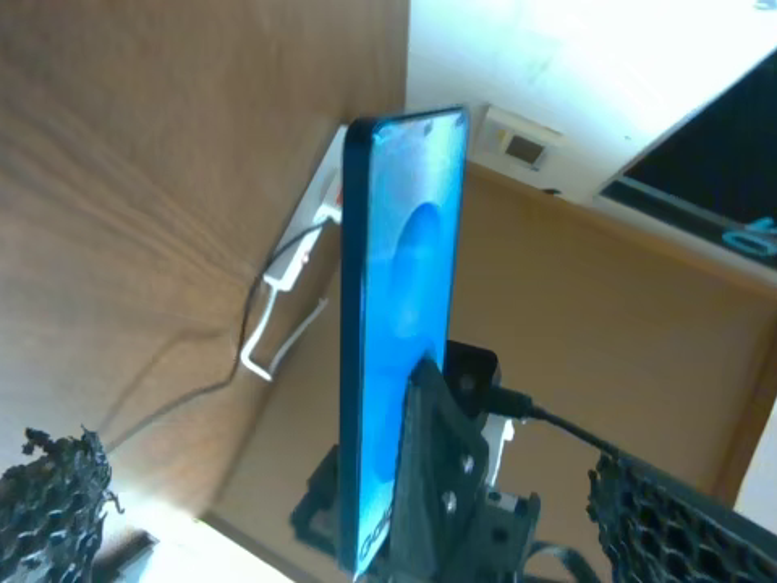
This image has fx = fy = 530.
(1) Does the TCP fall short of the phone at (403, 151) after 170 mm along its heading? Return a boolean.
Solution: False
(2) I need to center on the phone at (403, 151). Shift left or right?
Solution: right
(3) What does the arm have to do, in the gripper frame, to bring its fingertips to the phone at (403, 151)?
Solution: 12 mm right; 44 mm up; 73 mm forward
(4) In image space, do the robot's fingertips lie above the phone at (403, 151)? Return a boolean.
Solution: False
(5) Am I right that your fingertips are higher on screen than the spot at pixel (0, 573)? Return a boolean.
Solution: True
